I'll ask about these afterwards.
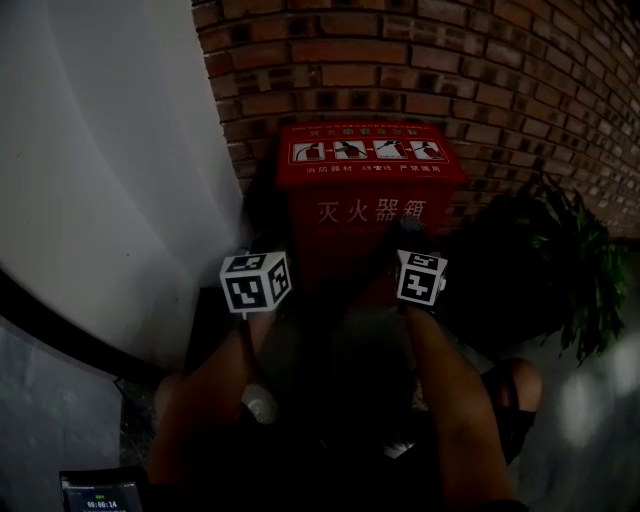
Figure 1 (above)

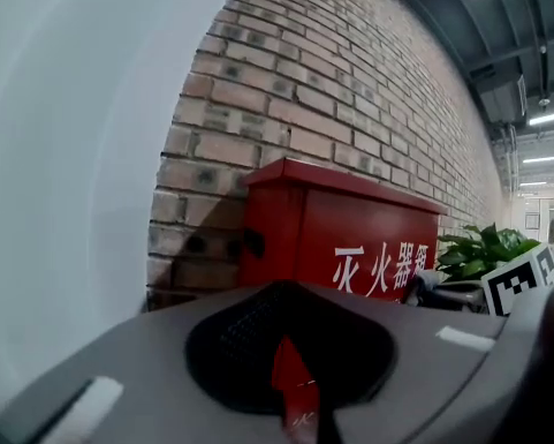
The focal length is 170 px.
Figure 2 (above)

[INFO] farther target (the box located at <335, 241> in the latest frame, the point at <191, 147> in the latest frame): The point at <191, 147> in the latest frame
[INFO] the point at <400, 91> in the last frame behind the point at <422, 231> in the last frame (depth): 253 mm
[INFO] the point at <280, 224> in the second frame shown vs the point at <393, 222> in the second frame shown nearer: The point at <280, 224> in the second frame shown
